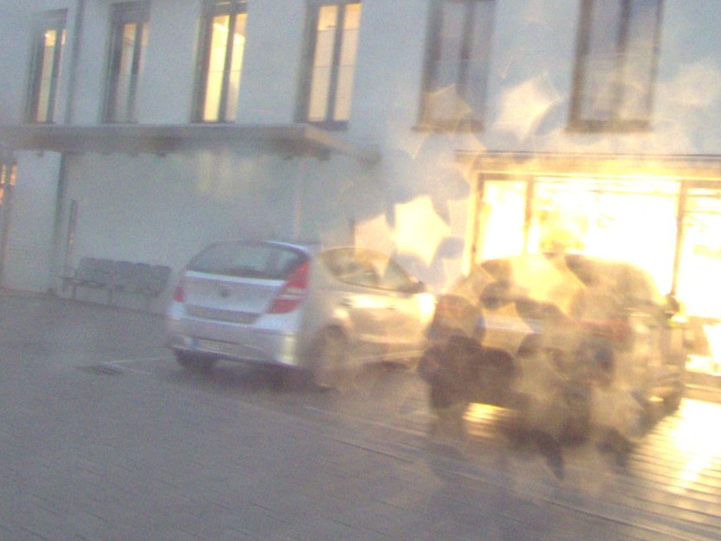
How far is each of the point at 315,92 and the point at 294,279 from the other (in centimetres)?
710

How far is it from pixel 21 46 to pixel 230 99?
241 inches

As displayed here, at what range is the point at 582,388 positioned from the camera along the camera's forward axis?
5851 mm

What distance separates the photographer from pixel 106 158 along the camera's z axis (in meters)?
16.8

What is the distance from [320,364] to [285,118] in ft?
23.6

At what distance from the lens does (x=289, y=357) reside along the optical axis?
7.67 m

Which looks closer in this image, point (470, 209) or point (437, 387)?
point (437, 387)

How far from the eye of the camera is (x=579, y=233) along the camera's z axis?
11.5 metres

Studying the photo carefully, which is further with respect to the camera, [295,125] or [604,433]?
[295,125]

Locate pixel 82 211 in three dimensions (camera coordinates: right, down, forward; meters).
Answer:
(-5.55, -1.12, 17.15)

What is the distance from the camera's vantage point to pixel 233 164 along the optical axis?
14843 millimetres

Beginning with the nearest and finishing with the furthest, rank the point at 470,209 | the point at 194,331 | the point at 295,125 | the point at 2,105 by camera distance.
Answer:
the point at 194,331 → the point at 470,209 → the point at 295,125 → the point at 2,105

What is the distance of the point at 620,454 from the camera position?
628 cm

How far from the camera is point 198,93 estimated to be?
51.7 feet

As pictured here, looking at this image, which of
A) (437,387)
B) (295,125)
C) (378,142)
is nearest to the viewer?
(437,387)

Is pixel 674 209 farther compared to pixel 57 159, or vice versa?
pixel 57 159

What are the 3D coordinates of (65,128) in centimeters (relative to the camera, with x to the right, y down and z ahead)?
(-493, -229, 1442)

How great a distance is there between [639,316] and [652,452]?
120 cm

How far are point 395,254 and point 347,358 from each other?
4.51m

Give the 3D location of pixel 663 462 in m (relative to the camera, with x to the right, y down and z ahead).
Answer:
(2.39, 1.46, 6.16)

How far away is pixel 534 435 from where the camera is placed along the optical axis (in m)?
6.73

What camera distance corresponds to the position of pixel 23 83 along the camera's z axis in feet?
60.7

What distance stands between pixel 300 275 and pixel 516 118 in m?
5.23
